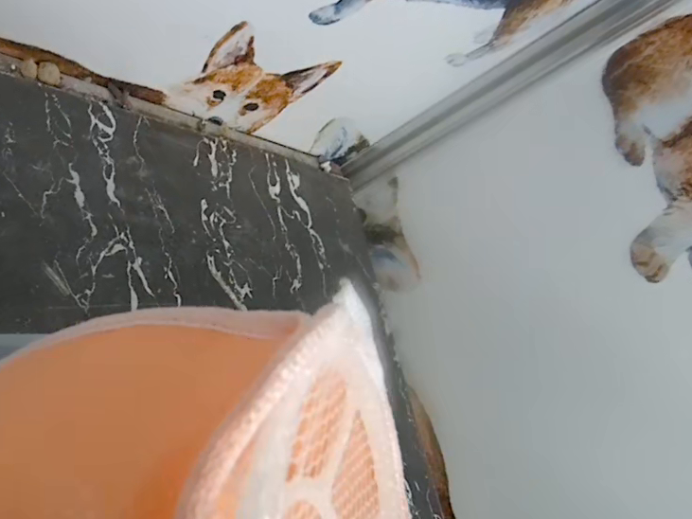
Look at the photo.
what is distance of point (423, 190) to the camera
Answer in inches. 33.0 in from the camera.
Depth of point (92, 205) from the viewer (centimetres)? About 47.6 cm from the camera.
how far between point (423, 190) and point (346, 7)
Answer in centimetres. roughly 28.8 cm
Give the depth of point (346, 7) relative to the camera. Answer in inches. It's about 23.5 in away.
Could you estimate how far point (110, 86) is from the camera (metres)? Roughly 0.563 m from the viewpoint.
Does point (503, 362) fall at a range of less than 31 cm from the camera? nope
